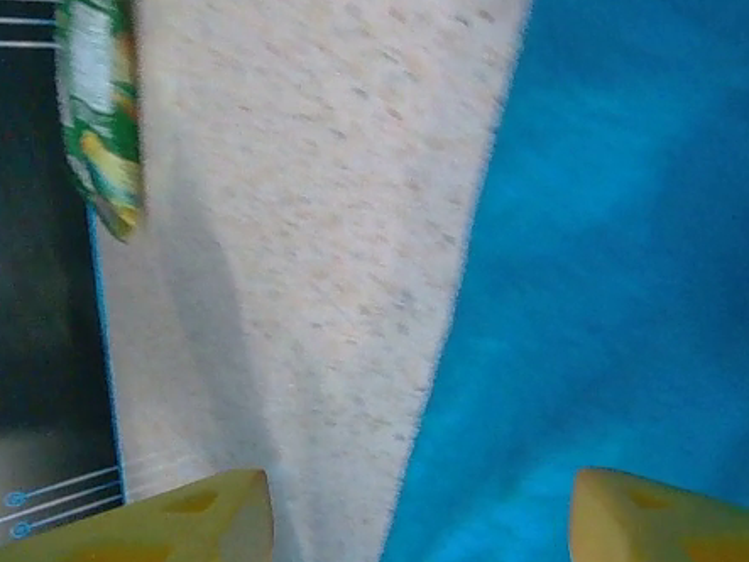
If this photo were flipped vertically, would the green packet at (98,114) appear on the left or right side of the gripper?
left
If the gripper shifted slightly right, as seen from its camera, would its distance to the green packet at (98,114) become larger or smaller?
larger
